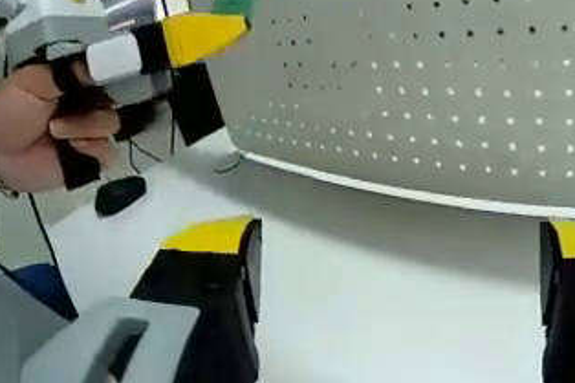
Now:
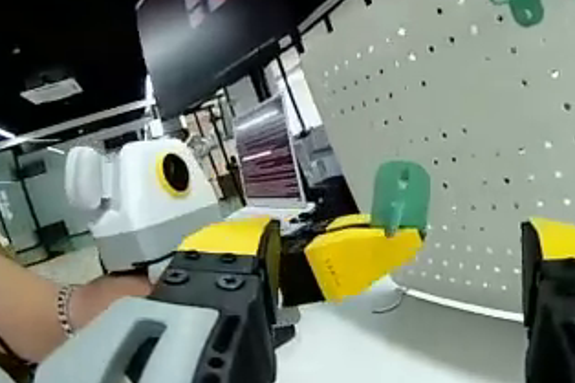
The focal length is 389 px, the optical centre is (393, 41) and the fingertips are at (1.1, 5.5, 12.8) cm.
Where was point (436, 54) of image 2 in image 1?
out of view
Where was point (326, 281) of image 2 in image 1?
[173, 47]
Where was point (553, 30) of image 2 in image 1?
out of view
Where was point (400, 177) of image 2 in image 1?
out of view
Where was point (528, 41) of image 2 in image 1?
out of view
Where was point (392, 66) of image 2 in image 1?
out of view
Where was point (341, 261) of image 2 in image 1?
[187, 34]
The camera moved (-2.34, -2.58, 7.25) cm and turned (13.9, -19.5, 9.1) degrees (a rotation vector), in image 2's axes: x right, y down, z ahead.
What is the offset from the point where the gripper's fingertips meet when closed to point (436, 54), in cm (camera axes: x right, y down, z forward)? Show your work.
Match in image 1: out of view, so can't triangulate
Estimated depth ~ 33.5 cm
Right of the camera = (x - centre x) * depth / focal length = (436 - 393) * 33.5 / 389 = 3.7 cm
Down from the camera = (y - centre y) * depth / focal length = (54 - 41) * 33.5 / 389 = 1.1 cm
Offset = (right, down, depth) - fingertips = (3.7, 1.1, 33.5) - (1.1, 5.5, 12.8) = (2.6, -4.4, 20.7) cm
Would closing now pinch that exact spot? no
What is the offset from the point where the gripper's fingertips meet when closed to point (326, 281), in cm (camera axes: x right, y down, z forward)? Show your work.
Match in image 1: (173, 47)
Lens distortion: too large to triangulate
Estimated depth ~ 13.7 cm
Right of the camera ~ -2.8 cm
Down from the camera ~ 9.9 cm
Offset = (right, down, depth) - fingertips = (-2.8, 9.9, 13.7) - (1.1, 5.5, 12.8) = (-3.9, 4.4, 0.9) cm
Would closing now pinch that exact spot? no
